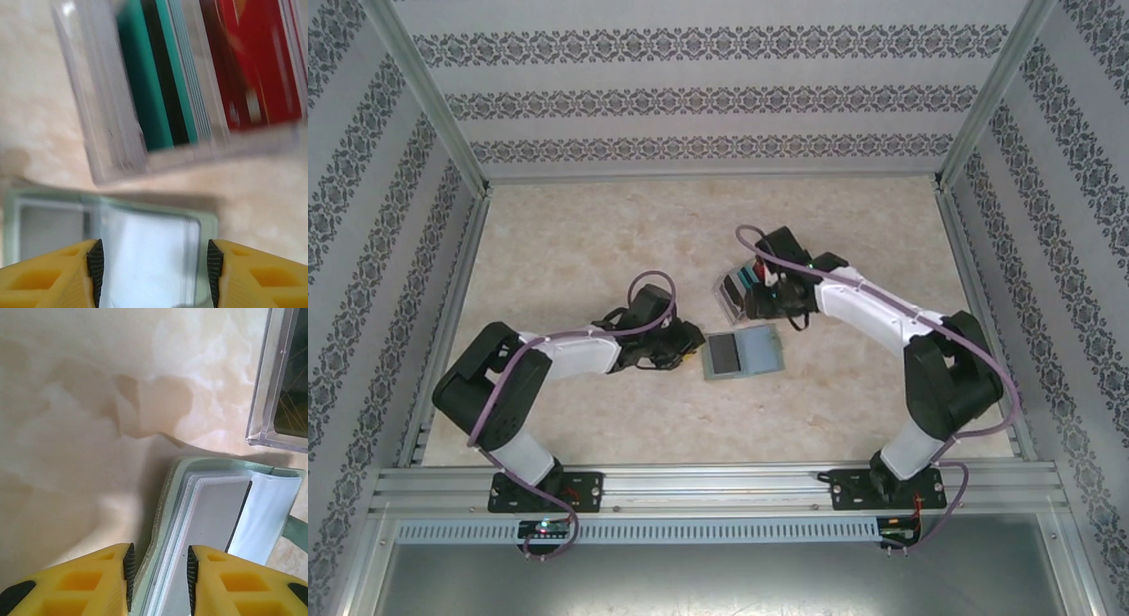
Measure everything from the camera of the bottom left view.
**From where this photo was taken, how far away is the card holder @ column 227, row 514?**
13.8 centimetres from the camera.

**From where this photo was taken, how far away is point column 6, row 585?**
8.2 centimetres from the camera.

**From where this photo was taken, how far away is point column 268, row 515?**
17.9 centimetres from the camera.

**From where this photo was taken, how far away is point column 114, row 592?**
6.3 centimetres from the camera.

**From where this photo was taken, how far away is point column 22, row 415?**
6.8 centimetres from the camera.

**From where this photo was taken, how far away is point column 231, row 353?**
11.5 centimetres from the camera.

